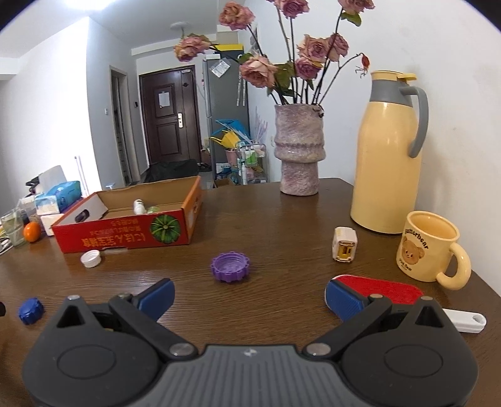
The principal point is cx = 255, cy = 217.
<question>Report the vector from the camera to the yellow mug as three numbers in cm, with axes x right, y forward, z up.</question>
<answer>24.7, 25.0, -3.4</answer>
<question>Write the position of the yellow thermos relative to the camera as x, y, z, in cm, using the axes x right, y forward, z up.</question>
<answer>23.7, 34.6, 12.1</answer>
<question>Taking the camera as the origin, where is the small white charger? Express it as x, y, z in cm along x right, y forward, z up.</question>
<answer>13.8, 32.7, -2.7</answer>
